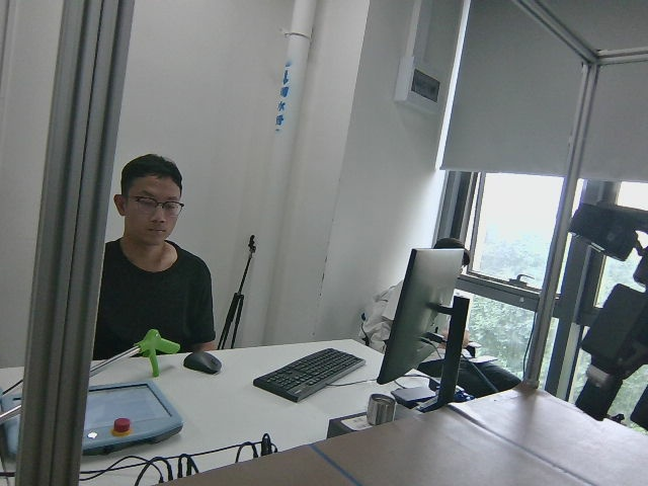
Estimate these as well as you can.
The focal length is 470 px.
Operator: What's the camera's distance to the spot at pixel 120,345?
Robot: around 1.255 m
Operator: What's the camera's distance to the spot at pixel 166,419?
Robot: around 0.879 m
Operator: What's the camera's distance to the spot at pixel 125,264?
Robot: around 1.293 m
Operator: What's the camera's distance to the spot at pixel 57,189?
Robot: around 0.459 m
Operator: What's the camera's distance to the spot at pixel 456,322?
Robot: around 1.006 m
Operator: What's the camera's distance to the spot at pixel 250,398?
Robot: around 1.045 m
